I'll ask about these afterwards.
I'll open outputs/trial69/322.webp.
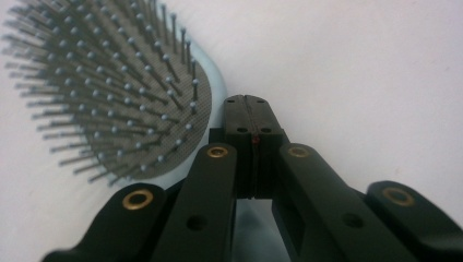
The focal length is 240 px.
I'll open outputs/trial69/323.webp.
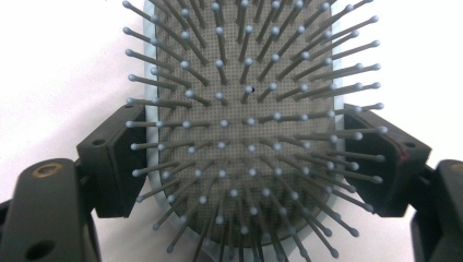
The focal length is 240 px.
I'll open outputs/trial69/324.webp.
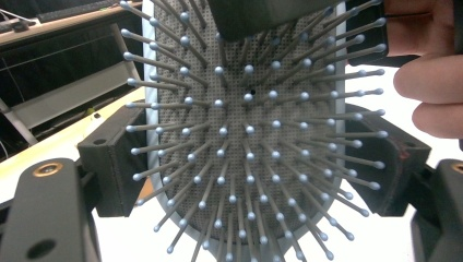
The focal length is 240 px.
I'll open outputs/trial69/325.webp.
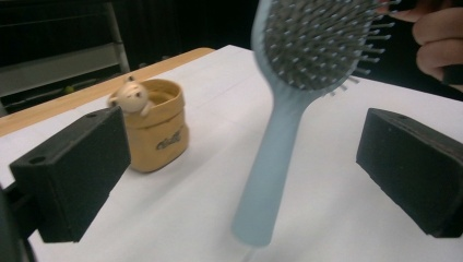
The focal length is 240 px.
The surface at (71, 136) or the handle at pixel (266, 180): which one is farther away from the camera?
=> The handle at pixel (266, 180).
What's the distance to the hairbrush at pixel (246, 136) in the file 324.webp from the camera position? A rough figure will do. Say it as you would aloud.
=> Eleven centimetres.
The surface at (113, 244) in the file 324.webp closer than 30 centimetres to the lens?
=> Yes.
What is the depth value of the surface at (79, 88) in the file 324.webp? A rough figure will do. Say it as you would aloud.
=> One hundred fifty-six centimetres.
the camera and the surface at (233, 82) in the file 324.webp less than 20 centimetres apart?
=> Yes.
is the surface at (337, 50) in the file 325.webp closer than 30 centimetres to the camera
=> Yes.
